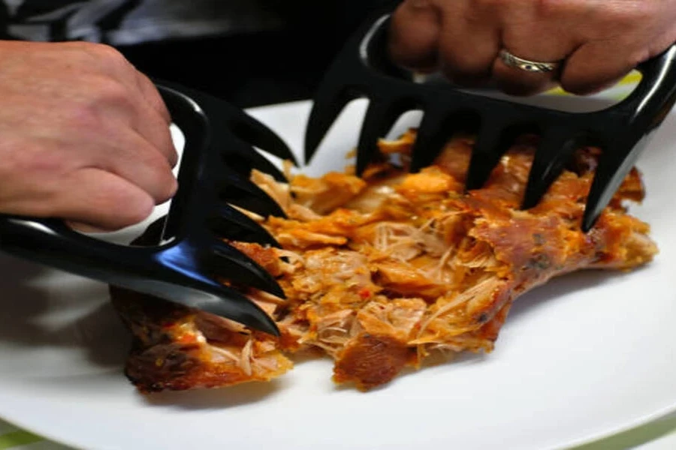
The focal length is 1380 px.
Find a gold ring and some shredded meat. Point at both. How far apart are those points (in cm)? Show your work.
Gold ring: at (527, 63), depth ≈ 49.1 cm
Shredded meat: at (390, 268), depth ≈ 45.1 cm
Gap across the image ≈ 8.7 cm
Depth gap = 49.1 − 45.1 = 4.0 cm
Distance = √(gap across the image² + depth gap²) = √(8.7² + 4.0²) = 9.6 cm
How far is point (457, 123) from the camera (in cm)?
49.2
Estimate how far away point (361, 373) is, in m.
0.424
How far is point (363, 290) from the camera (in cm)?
44.6
